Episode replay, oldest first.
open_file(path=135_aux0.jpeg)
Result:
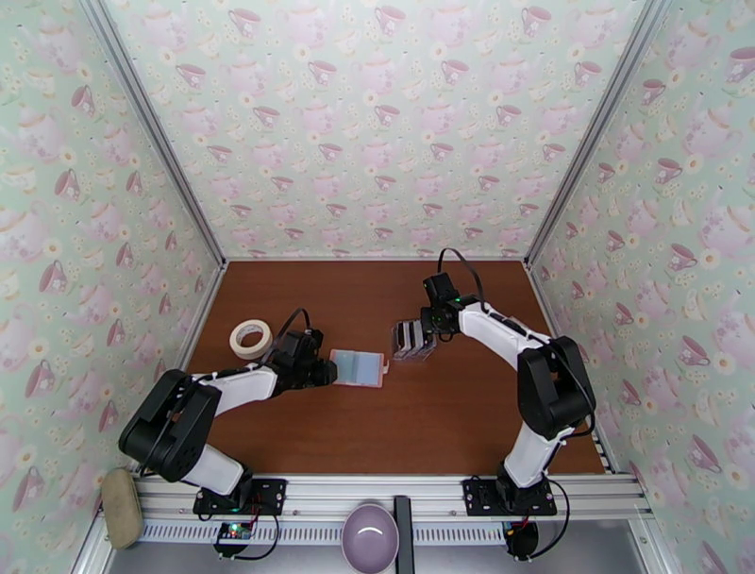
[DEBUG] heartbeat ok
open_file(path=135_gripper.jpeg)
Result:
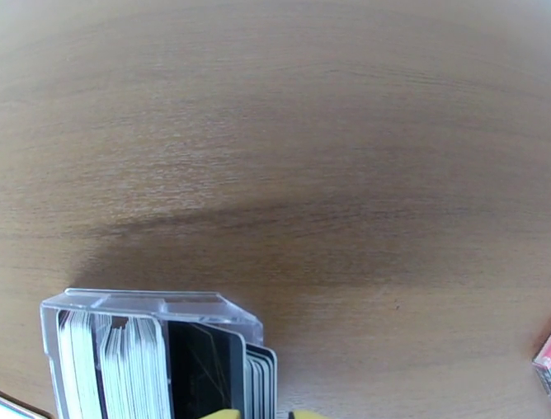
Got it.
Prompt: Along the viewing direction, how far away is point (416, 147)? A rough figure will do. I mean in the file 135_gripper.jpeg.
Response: ~18 cm

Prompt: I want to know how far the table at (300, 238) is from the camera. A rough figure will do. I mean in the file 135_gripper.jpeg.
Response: ~17 cm

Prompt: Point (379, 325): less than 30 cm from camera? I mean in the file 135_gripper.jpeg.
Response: yes

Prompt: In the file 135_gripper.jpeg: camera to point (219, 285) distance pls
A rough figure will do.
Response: ~17 cm

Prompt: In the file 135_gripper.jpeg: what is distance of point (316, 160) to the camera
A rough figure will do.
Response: ~18 cm

